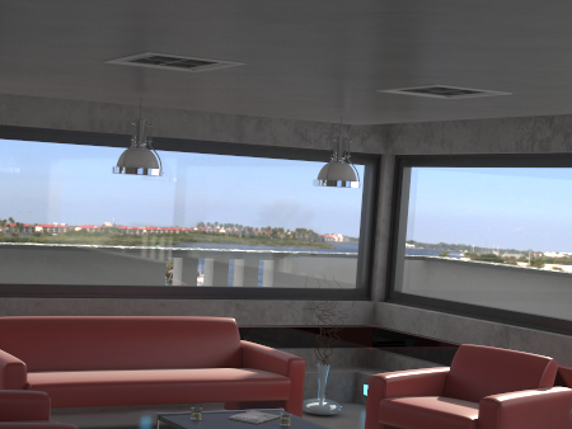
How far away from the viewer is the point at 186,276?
10669 millimetres

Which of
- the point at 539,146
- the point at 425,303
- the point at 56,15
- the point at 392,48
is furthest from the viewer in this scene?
the point at 425,303

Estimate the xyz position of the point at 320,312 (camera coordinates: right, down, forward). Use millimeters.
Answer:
(344, 983, 11311)

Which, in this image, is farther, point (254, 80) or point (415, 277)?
point (415, 277)

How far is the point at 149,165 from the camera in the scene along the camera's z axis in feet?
27.5

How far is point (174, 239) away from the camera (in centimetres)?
1059

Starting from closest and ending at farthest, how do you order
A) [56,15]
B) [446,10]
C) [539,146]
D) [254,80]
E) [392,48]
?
[446,10]
[56,15]
[392,48]
[254,80]
[539,146]

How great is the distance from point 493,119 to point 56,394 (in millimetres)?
4668

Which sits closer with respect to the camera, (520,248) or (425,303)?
(520,248)

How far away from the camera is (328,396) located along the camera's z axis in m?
11.0

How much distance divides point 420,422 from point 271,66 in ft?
10.9

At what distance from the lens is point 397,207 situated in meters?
11.7

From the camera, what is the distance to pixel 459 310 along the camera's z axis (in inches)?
424

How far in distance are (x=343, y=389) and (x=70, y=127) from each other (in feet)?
12.2

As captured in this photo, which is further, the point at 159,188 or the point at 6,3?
the point at 159,188

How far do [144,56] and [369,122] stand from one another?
4209mm

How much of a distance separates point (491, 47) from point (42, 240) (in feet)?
19.1

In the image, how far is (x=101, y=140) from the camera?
398 inches

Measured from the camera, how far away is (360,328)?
11.6 meters

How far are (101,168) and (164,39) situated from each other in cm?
515

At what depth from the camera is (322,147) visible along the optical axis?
36.8 feet

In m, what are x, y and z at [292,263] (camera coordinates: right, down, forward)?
(0.07, 0.49, 11.29)

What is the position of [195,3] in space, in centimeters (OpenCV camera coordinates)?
(-33, -76, 414)
